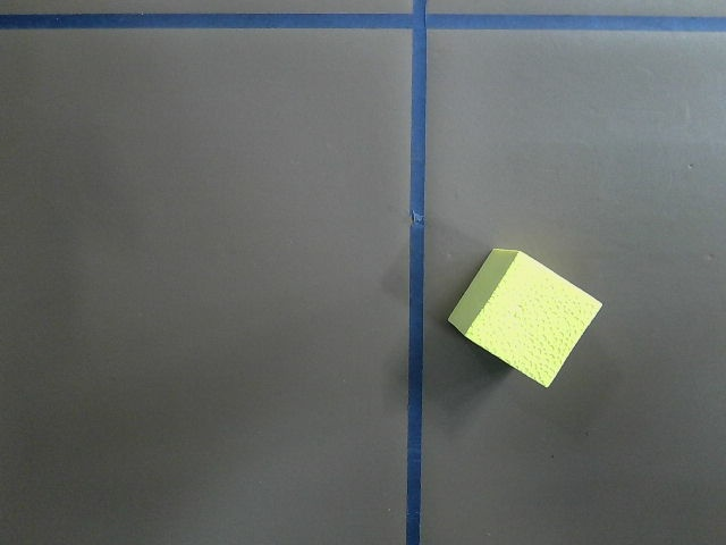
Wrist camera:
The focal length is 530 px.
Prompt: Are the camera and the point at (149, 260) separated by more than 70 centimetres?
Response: No

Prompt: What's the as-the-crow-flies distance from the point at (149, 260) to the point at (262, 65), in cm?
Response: Approx. 15.4 centimetres

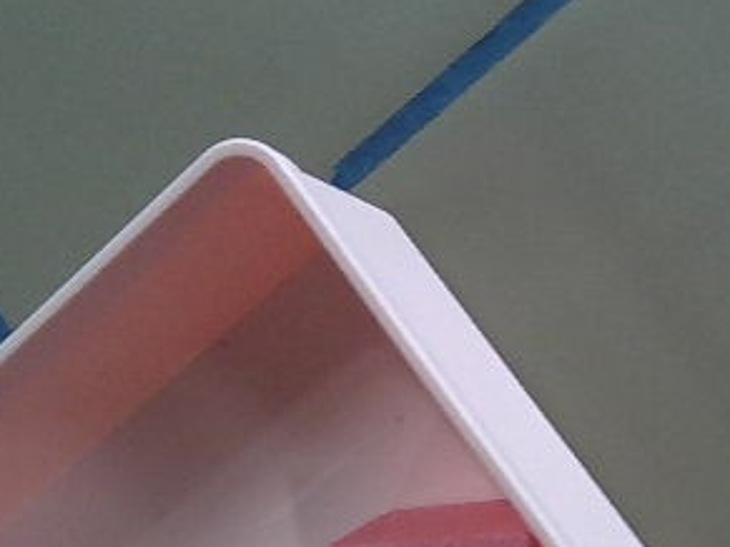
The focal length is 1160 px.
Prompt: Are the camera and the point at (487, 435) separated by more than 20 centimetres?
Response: Yes

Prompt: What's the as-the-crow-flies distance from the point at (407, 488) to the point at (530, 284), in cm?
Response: Approx. 7.9 centimetres

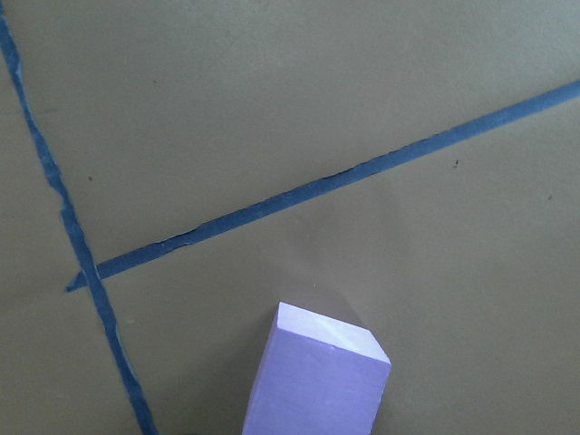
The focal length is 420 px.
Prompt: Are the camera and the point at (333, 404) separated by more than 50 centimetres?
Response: No

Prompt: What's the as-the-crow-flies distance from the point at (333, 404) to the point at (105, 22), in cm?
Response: Approx. 26.4 centimetres

